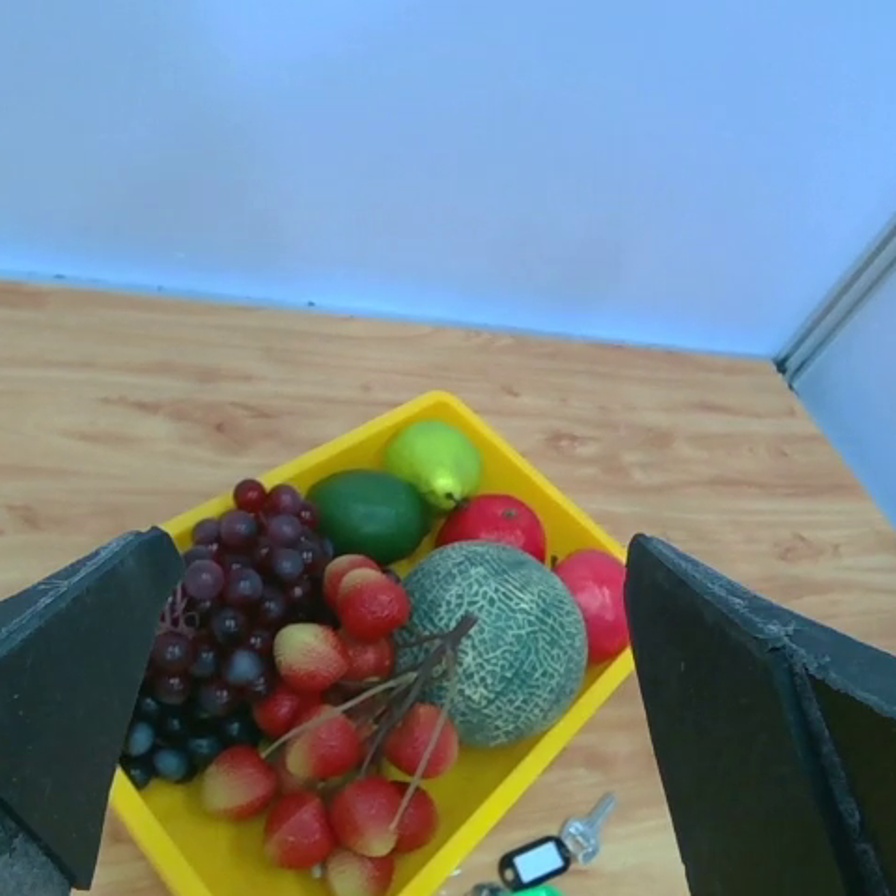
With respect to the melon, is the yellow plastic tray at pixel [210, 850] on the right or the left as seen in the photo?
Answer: Left.
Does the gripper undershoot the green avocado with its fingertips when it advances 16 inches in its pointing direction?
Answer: No.
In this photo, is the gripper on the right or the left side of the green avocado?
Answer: Right.
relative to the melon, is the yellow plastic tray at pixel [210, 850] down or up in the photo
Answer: Down.
